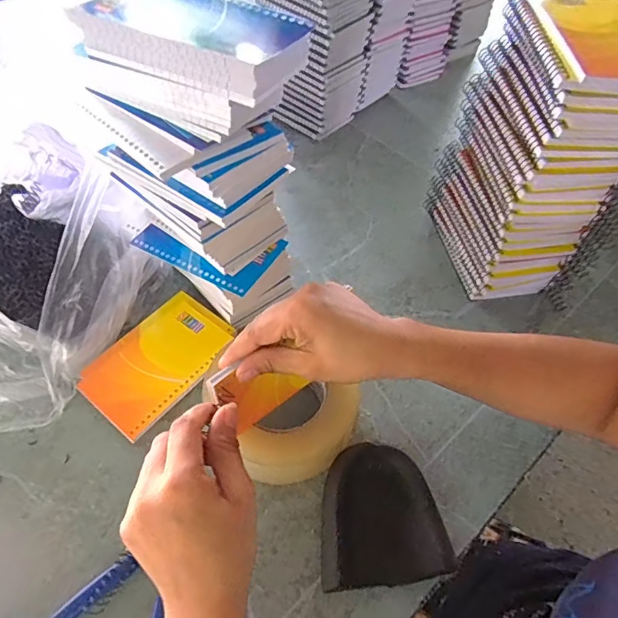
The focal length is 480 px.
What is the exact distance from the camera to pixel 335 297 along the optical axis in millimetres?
315

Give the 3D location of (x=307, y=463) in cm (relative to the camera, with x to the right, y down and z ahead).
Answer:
(-0.1, 12.3, 37.9)

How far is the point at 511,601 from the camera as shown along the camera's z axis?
42.9 cm

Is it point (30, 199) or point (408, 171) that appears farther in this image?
point (408, 171)

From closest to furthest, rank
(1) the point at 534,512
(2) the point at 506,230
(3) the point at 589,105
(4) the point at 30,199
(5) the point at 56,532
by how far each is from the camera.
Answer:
1. (3) the point at 589,105
2. (5) the point at 56,532
3. (2) the point at 506,230
4. (4) the point at 30,199
5. (1) the point at 534,512

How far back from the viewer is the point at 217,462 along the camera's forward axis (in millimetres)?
285

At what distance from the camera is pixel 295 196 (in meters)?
0.62

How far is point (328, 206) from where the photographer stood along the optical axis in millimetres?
618

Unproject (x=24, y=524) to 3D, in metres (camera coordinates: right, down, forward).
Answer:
(-0.228, 0.173, 0.381)

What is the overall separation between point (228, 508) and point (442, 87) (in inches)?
31.09

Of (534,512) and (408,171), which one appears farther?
(534,512)

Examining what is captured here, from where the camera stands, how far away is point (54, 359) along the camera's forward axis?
44.4 centimetres

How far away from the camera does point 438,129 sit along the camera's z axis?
0.74 meters

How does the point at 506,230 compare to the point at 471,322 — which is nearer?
the point at 506,230

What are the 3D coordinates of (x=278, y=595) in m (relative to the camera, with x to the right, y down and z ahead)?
(-0.023, 0.217, 0.361)

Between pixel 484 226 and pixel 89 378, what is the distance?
40.9cm

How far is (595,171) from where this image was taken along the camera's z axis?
397 mm

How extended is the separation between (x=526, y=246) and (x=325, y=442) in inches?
10.69

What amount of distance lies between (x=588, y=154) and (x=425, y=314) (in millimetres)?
215

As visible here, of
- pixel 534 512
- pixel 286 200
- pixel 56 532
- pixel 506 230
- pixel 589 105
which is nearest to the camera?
pixel 589 105

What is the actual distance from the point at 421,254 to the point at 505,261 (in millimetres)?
115

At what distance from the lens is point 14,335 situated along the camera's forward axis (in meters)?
0.45
